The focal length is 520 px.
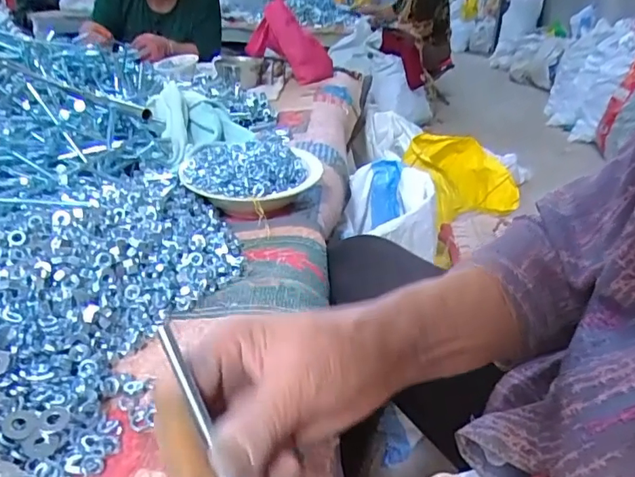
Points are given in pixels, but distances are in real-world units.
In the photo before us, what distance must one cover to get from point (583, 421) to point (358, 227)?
0.797 meters

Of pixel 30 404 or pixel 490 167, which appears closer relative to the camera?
pixel 30 404

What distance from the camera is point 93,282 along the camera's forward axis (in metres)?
0.430

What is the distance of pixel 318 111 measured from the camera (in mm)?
1033

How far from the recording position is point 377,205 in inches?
40.64

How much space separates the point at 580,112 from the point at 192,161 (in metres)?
2.447

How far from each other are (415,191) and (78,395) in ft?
2.580

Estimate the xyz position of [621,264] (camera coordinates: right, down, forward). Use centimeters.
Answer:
(15.1, 1.3, 25.7)

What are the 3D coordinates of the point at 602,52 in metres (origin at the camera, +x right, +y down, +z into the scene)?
(1.355, -0.882, 2.439)

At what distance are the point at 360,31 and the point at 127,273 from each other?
2.582m

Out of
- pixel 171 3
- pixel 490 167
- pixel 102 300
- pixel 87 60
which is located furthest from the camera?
pixel 171 3

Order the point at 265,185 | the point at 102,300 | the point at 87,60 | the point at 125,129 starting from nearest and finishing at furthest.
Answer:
1. the point at 102,300
2. the point at 265,185
3. the point at 125,129
4. the point at 87,60

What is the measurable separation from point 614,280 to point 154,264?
0.358 meters

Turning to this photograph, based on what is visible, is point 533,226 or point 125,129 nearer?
point 533,226

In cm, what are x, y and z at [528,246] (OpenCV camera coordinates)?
(14.1, 0.5, 34.5)

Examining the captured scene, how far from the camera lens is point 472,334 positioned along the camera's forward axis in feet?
1.010

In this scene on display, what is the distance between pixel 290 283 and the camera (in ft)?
1.551

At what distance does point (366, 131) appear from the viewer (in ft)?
4.831

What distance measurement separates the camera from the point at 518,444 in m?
0.360

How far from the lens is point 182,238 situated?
0.499 meters

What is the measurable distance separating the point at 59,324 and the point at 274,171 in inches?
11.92

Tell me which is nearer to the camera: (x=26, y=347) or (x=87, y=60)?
(x=26, y=347)

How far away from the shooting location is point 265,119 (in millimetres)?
963
